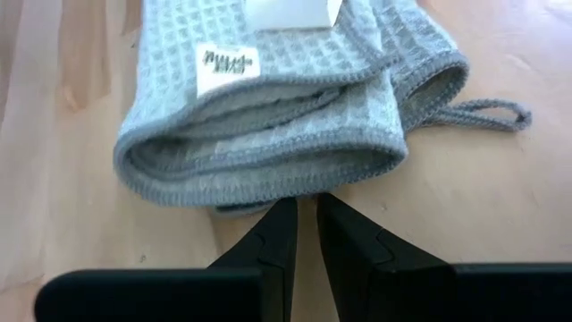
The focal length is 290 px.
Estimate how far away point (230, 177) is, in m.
0.10
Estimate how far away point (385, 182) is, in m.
0.11
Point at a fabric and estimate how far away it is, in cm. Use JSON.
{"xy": [295, 132], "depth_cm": 9.1}
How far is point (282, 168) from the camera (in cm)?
9.9
